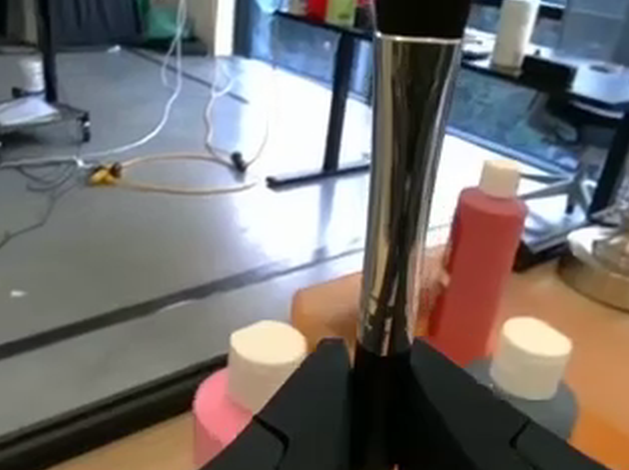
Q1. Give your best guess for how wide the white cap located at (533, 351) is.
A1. 26 millimeters

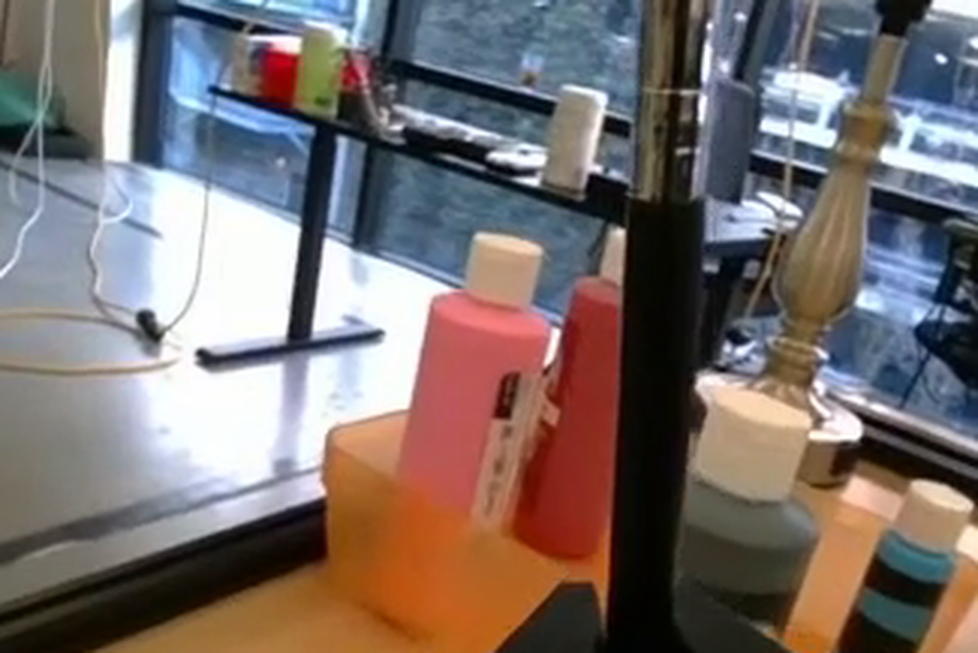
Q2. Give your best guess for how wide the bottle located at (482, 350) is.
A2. 47 millimeters

